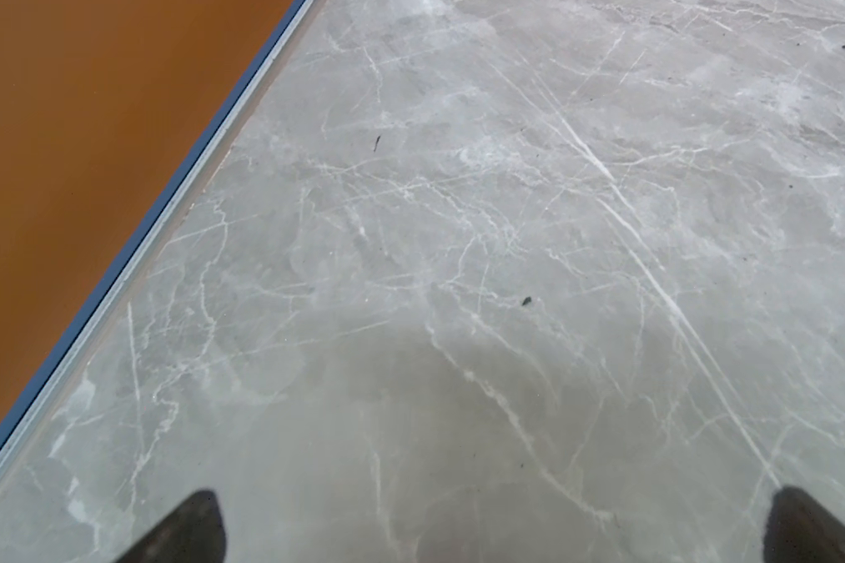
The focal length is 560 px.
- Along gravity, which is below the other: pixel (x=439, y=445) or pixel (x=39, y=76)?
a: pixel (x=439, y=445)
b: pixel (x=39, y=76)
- a
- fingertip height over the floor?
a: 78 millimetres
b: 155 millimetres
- a
